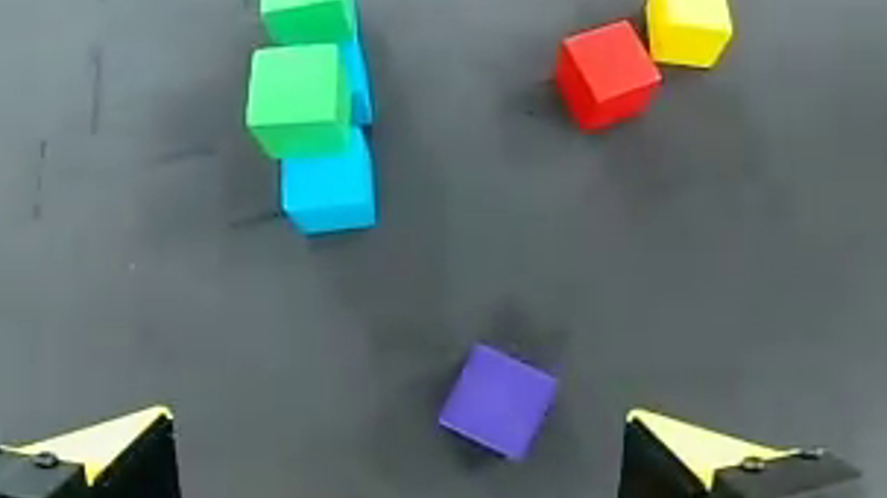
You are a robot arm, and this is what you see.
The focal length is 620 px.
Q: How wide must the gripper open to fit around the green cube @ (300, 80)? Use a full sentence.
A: The real width of the green cube @ (300, 80) is roughly 1.3 inches.
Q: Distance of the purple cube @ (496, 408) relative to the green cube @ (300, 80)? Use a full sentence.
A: The Euclidean distance from the green cube @ (300, 80) to the purple cube @ (496, 408) measures 4.9 inches.
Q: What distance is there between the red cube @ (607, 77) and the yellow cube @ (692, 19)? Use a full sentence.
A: The real-world distance between the red cube @ (607, 77) and the yellow cube @ (692, 19) is approximately 2.0 inches.
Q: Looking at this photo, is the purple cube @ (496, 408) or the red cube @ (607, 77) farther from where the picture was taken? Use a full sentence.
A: Comparing the purple cube @ (496, 408) with the red cube @ (607, 77), the object at greater depth is the red cube.
